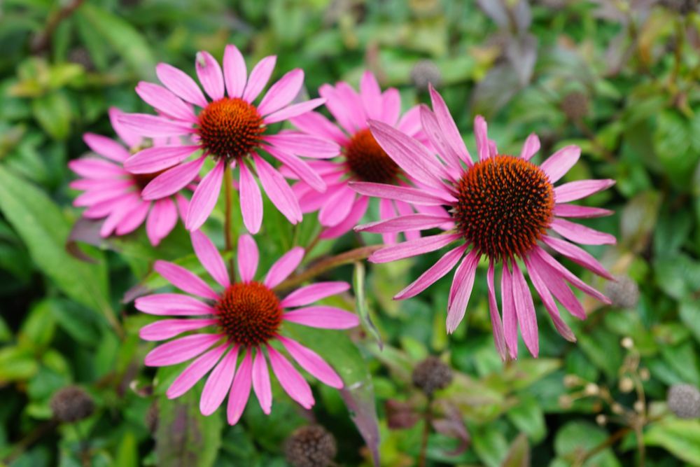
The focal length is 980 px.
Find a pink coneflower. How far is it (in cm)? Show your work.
Position in the image: (491, 222)
Edges: (375, 121), (585, 314)
Span in pixels = √((585 − 375)² + (314 − 121)²) = 285 px
Physical span ≈ 9.7 cm
Distance = focal length × physical span / span in pixels = 980 × 9.7 / 285 = 33.4 cm
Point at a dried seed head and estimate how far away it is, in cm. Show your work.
Position in the image: (71, 404)
Edges: (50, 405), (94, 402)
Span in pixels = √((94 − 50)² + (405 − 402)²) = 44 px
Physical span ≈ 1.9 cm
Distance = focal length × physical span / span in pixels = 980 × 1.9 / 44 = 42.3 cm
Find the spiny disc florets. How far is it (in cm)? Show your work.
Position in the image: (503, 206)
Edges: (489, 258), (517, 158)
Span in pixels = √((517 − 489)² + (258 − 158)²) = 104 px
Physical span ≈ 3.5 cm
Distance = focal length × physical span / span in pixels = 980 × 3.5 / 104 = 33.0 cm
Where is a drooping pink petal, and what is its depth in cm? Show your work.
Position in the image: (402, 194)
Edges: (348, 184), (456, 202)
Span in pixels = √((456 − 348)² + (202 − 184)²) = 109 px
Physical span ≈ 3.6 cm
Distance = focal length × physical span / span in pixels = 980 × 3.6 / 109 = 32.4 cm
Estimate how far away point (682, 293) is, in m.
0.491
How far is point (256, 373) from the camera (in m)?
0.348
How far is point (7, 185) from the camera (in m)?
0.437
